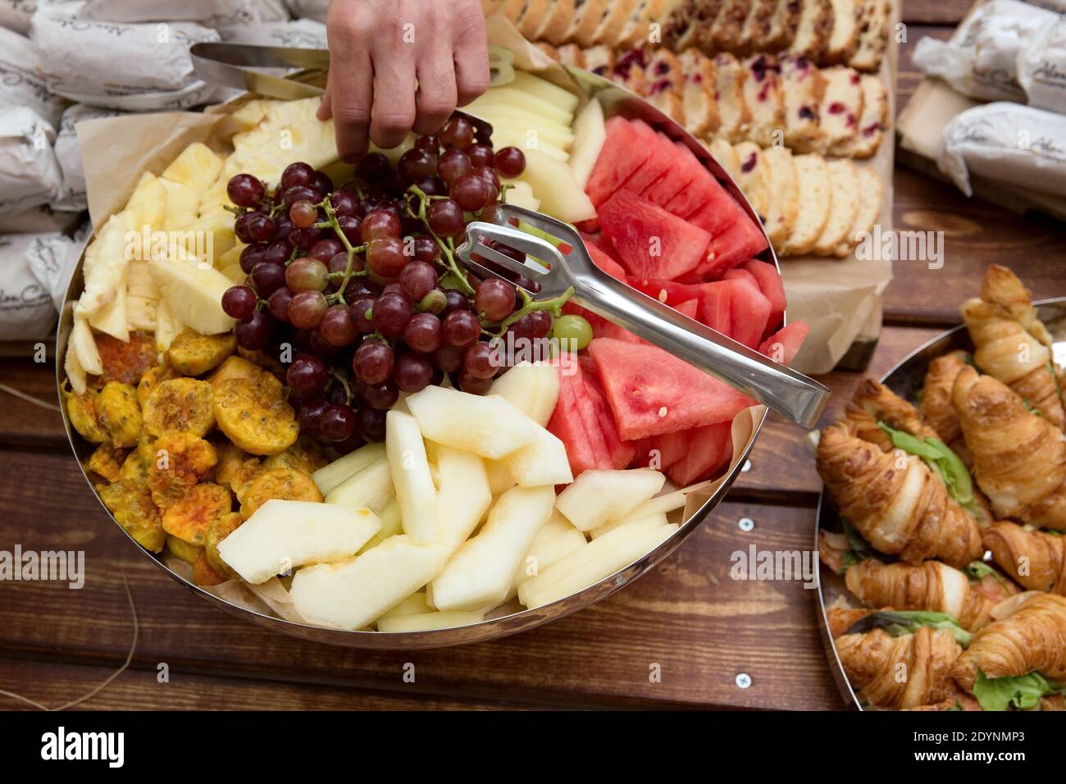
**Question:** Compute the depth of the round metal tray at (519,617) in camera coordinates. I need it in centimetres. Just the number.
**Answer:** 70.2

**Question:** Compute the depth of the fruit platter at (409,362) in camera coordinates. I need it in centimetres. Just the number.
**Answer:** 73.9

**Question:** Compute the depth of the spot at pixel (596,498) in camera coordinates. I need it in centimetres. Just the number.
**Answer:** 73.8

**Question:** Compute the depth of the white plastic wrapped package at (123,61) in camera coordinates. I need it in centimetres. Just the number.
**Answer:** 91.0

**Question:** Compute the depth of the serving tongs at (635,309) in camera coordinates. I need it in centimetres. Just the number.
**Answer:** 74.4

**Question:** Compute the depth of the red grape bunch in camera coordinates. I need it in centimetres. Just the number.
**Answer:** 76.7

